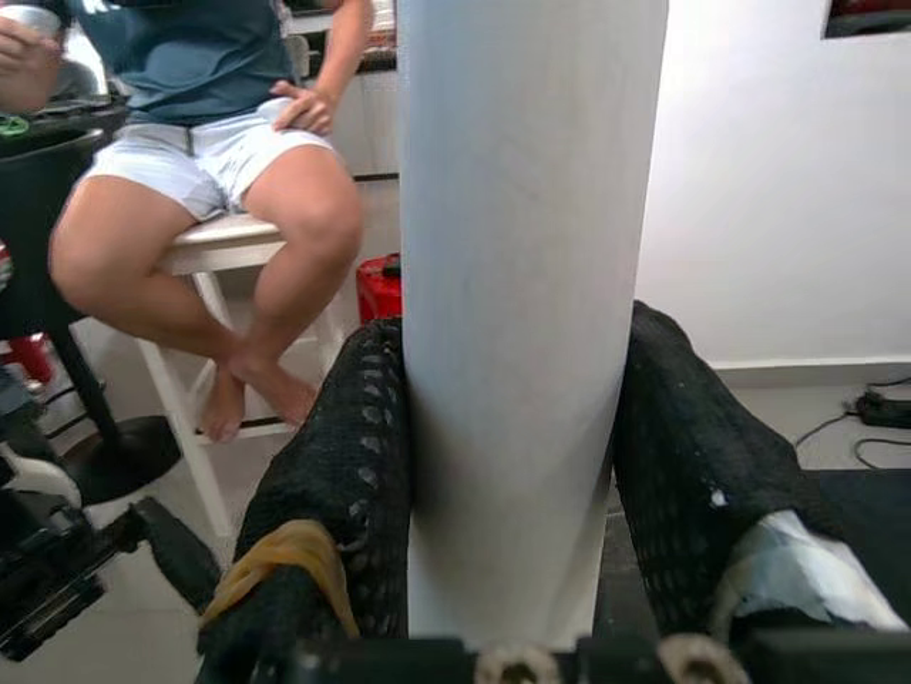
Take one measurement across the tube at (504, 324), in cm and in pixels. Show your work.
Actual size ≈ 2.9 cm
Edges: (403, 324), (629, 324)
Size in the image = 629 - 403 = 226 px
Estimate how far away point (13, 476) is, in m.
0.21
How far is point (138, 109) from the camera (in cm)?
95.1
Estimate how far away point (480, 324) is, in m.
0.07
